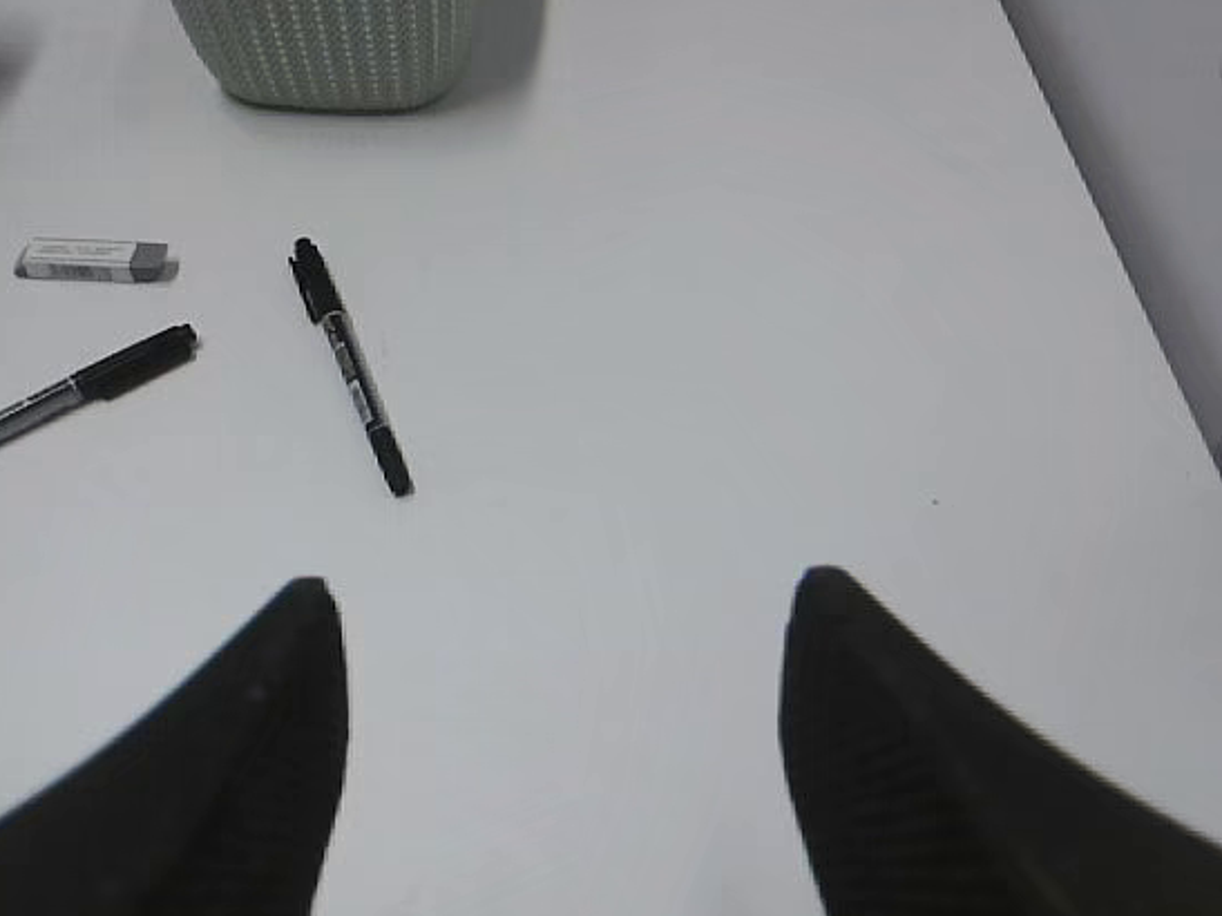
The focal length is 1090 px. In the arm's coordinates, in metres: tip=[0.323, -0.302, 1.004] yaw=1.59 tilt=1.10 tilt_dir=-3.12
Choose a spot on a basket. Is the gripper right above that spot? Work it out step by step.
Basket: at (333, 18)
Spot straight below the gripper: below the image
Offset right in the image ≈ -0.098 m
Offset up in the image ≈ 0.387 m
Image right, in the arm's axes = (cos(yaw), sin(yaw)) = (cos(1.59), sin(1.59)) = (-0.019, 1.000)
Image up, in the arm's axes = (-sin(yaw), cos(yaw)) = (-1.000, -0.019)
Move = offset right × image right + offset up × image up = -0.098 × (-0.019, 1.000) + 0.387 × (-1.000, -0.019) = (-0.385, -0.105) m
Target = tip + move = (0.323, -0.302) + (-0.385, -0.105) = (-0.062, -0.407) m
Length of the move = √((-0.385)² + (-0.105)²) = 0.399 m
Lined up (within 0.02 m)? 0.399 ≥ 0.02, so no
